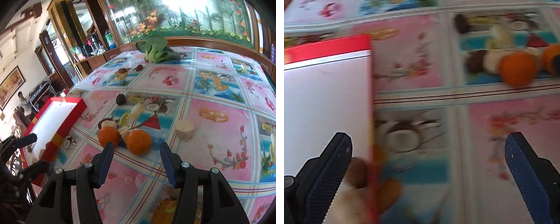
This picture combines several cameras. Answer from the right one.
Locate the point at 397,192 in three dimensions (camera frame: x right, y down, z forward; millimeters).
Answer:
(-18, 62, 169)

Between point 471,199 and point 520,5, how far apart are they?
0.268m

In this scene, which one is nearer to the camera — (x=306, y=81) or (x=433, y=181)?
(x=433, y=181)

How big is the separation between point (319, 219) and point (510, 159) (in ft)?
0.284

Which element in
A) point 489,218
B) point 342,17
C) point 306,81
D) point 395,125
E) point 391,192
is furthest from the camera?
point 342,17

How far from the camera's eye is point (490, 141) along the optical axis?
182 millimetres

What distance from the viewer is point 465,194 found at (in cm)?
16.2

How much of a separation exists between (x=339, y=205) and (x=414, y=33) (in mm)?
214

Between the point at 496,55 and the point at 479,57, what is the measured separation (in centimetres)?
2.2

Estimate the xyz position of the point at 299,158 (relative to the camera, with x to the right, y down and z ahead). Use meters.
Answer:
(-0.109, 0.046, 0.185)

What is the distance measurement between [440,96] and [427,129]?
0.121ft

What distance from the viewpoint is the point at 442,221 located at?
0.502ft

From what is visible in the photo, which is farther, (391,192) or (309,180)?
(391,192)

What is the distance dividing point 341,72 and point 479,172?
6.90 inches

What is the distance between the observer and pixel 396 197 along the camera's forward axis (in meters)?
0.167

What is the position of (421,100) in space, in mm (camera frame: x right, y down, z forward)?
(0, -11, 216)

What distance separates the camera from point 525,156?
0.288 ft

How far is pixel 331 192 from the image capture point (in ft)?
0.281

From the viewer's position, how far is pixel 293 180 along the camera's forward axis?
0.073m

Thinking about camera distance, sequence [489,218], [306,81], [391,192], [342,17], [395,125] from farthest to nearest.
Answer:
[342,17]
[306,81]
[395,125]
[391,192]
[489,218]

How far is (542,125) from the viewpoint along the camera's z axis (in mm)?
182

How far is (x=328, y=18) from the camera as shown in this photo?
32.7 centimetres

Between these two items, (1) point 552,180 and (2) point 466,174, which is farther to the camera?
(2) point 466,174
